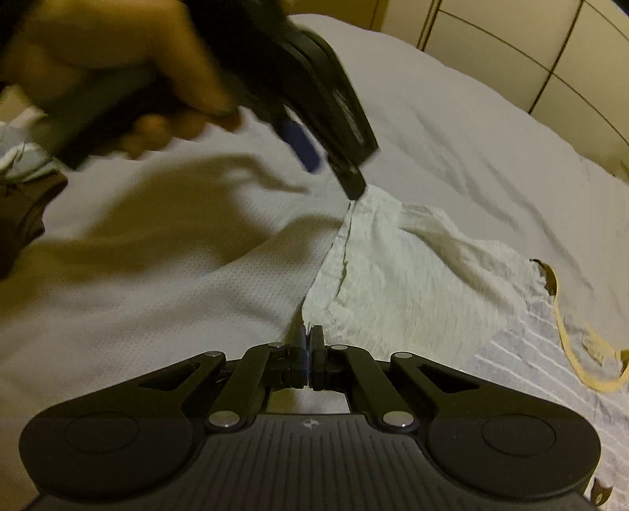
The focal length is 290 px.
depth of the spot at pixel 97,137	9.7cm.
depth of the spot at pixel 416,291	20.8cm.
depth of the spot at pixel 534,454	3.7cm.
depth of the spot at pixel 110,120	9.5cm.
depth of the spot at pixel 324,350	10.7cm.
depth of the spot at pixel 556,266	26.4cm.
